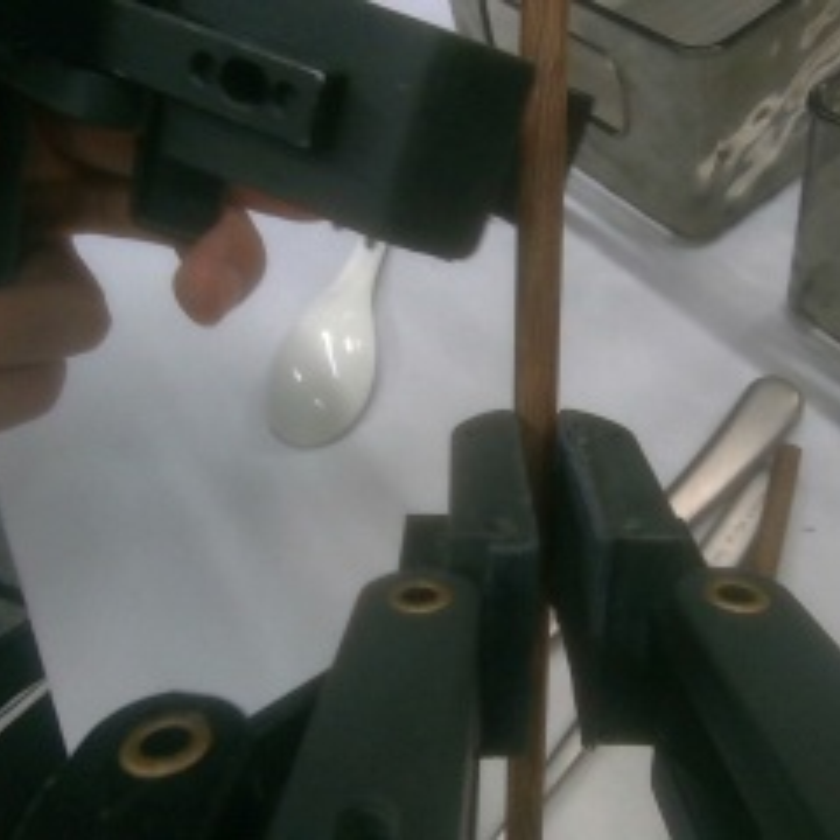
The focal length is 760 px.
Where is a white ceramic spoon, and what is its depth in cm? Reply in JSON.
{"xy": [323, 383], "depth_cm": 27.1}
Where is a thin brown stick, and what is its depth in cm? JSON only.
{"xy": [537, 295], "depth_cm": 8.9}
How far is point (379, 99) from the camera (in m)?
0.080
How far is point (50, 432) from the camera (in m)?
0.299
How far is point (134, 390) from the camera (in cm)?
30.0
